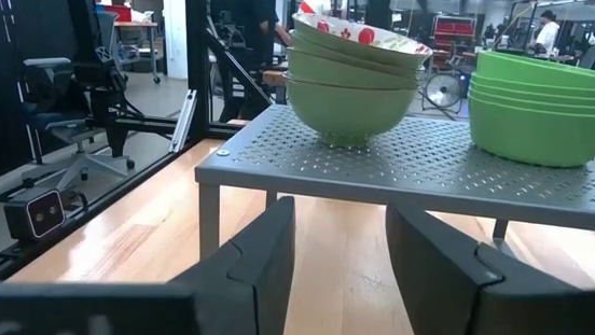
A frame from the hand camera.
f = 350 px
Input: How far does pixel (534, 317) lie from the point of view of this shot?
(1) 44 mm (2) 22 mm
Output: 1
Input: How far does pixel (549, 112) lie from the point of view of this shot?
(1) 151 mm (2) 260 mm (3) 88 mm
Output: 2
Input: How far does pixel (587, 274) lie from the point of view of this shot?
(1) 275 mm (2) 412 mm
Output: 2
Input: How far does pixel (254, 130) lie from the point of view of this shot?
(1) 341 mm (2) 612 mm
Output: 1
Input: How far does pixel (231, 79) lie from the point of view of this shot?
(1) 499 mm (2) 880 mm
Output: 2
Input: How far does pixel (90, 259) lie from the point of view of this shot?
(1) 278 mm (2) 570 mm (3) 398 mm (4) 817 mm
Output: 3
